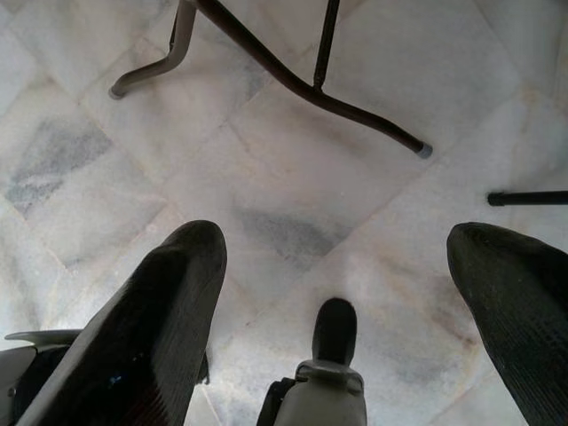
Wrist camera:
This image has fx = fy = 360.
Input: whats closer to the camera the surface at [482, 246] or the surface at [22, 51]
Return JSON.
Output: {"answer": "surface at [482, 246]"}
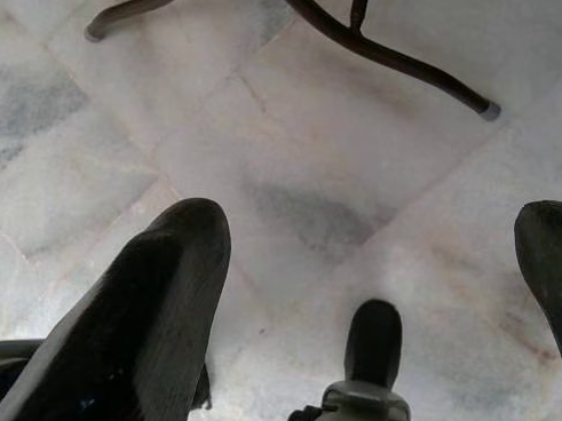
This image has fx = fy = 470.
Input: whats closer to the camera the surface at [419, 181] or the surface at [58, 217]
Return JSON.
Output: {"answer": "surface at [419, 181]"}
